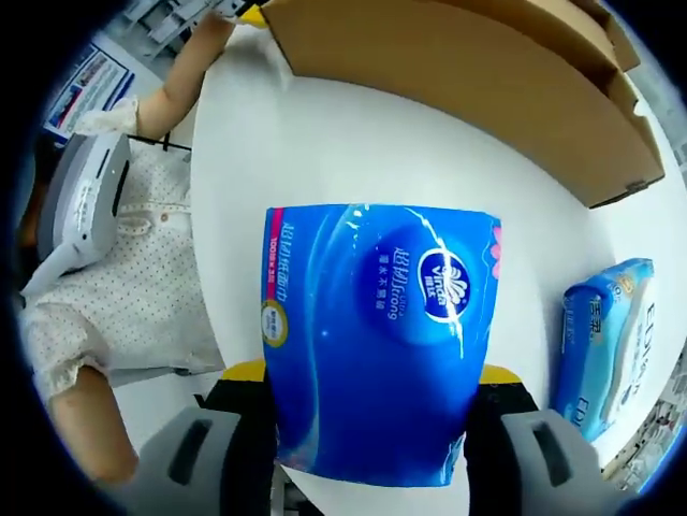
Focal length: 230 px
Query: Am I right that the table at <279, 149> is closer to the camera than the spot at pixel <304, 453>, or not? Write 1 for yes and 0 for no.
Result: 0
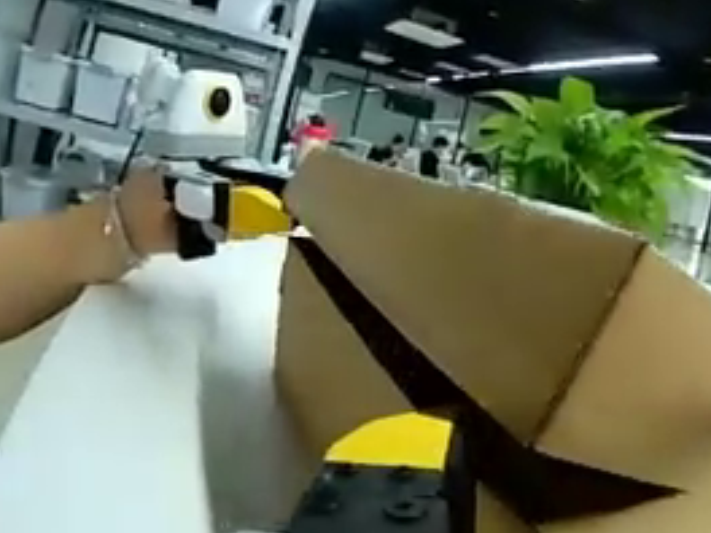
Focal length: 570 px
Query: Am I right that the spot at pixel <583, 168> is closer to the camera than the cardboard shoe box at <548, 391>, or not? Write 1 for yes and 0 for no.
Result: 0
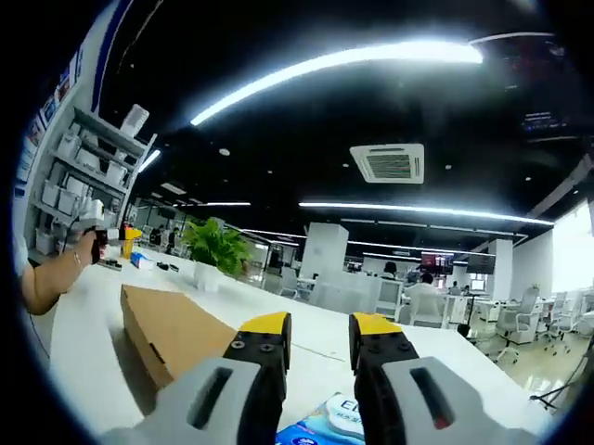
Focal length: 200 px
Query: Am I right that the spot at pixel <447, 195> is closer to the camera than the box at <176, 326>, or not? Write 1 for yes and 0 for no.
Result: 0
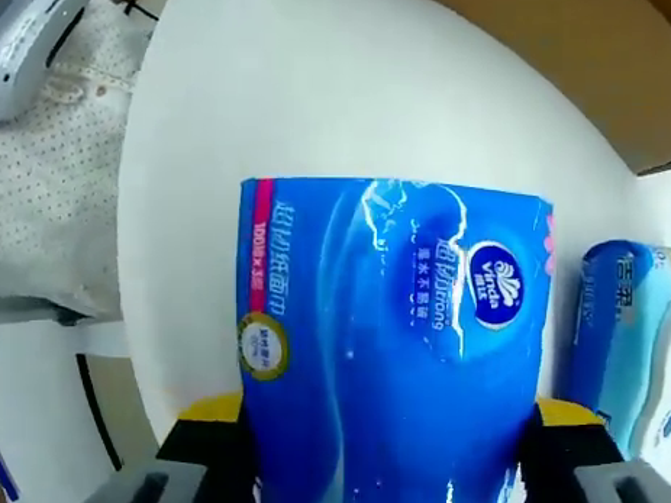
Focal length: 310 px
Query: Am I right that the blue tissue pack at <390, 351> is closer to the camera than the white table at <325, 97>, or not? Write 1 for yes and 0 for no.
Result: 1
